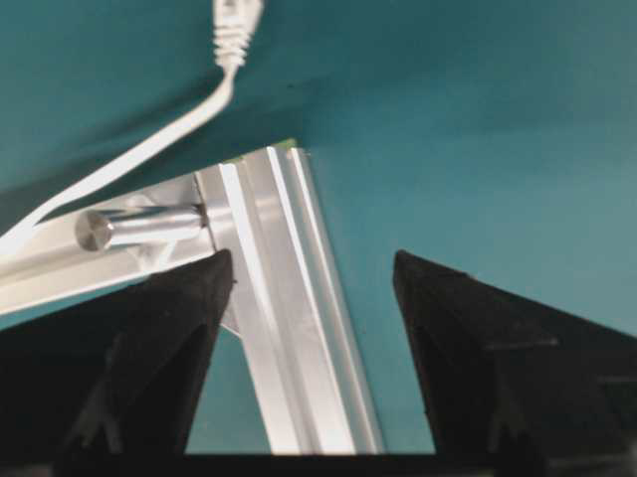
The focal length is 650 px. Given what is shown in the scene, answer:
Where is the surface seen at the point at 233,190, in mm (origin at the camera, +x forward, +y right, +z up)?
(210, -26, 19)

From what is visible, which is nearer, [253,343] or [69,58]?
[253,343]

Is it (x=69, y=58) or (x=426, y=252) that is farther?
(x=69, y=58)

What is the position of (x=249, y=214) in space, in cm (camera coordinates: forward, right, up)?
(21.2, -2.1, 1.1)

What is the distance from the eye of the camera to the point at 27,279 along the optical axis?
24.0 centimetres

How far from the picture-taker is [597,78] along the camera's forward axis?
0.646 ft

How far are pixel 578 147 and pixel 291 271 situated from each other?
3.91 inches

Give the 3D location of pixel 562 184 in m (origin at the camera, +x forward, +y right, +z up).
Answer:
(0.204, 0.078, 0.020)

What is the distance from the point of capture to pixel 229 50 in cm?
23.5

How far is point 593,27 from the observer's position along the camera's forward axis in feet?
0.642

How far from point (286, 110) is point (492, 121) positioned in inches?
2.85

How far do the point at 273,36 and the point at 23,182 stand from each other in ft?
0.424

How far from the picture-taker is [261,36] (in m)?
0.233

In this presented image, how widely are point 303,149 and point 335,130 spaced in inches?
0.54

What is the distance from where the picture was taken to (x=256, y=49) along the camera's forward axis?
23.4 cm

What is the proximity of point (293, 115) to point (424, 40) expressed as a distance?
5.2cm

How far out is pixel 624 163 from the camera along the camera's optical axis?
19.7 cm

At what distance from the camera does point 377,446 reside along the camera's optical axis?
0.235m

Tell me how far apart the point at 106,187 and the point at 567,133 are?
0.175 metres

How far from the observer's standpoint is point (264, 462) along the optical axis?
0.233ft
